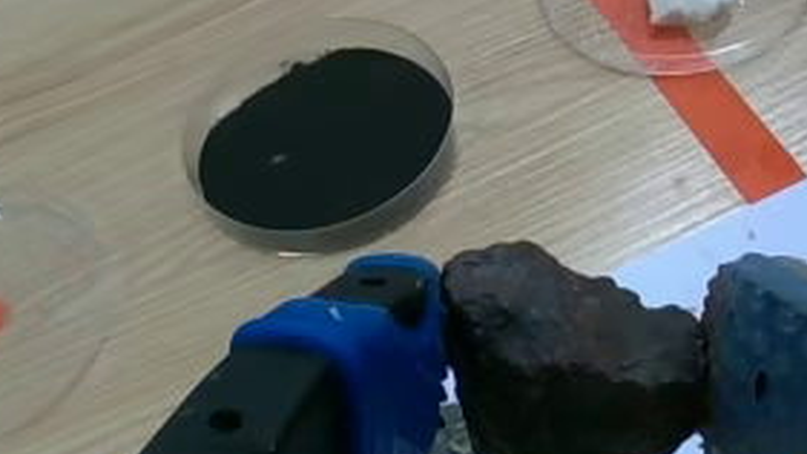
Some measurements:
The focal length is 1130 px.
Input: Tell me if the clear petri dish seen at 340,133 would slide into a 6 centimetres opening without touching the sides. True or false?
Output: false
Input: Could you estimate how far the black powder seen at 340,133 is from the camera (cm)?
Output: 36.7 centimetres
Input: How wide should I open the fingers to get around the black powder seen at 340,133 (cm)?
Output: 8.2 centimetres
